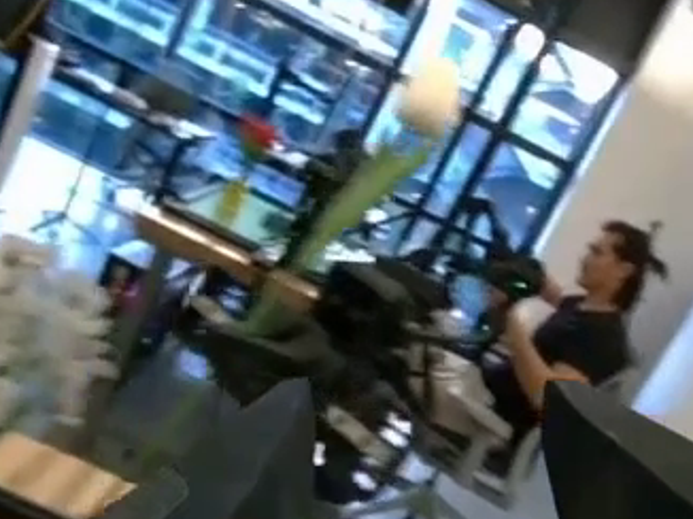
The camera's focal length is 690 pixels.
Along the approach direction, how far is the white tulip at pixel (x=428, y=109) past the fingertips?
Around 286 mm forward.
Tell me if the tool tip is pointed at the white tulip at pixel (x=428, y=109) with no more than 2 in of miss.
yes
